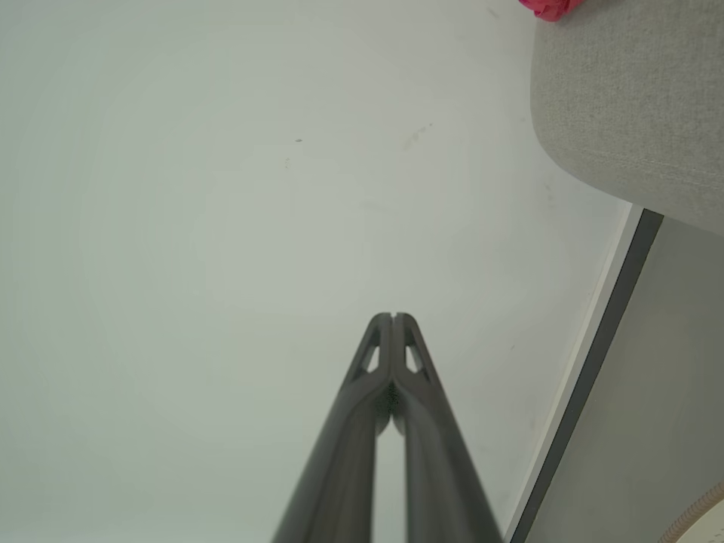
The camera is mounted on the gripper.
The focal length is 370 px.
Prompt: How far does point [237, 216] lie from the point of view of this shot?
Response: It's 59 cm away.

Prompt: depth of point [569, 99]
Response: Roughly 29 cm from the viewpoint.

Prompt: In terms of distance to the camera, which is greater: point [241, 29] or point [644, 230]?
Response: That would be point [644, 230].

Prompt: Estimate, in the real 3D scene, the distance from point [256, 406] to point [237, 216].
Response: Close to 38 cm.

